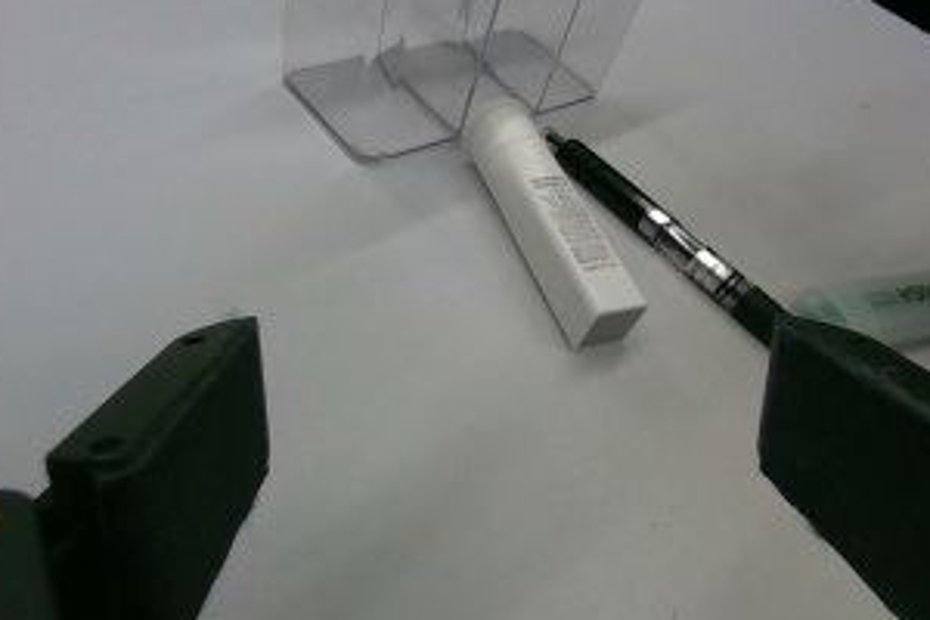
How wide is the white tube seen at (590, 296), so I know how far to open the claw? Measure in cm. 2.3 centimetres
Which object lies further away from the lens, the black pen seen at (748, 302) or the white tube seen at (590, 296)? The black pen
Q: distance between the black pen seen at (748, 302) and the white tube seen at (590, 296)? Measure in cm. 6.6 centimetres
